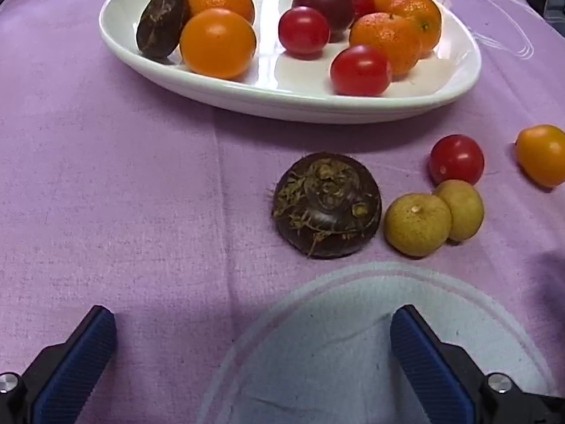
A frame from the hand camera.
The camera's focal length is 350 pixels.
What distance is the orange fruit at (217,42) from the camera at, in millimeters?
Approximately 157 millimeters.
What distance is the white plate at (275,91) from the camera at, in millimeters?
Approximately 131 millimeters.
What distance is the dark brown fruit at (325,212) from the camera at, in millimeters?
Approximately 123 millimeters.
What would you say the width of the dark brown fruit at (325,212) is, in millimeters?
Approximately 41 millimeters.
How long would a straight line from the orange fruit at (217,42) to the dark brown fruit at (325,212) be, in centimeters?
Approximately 10 centimeters.
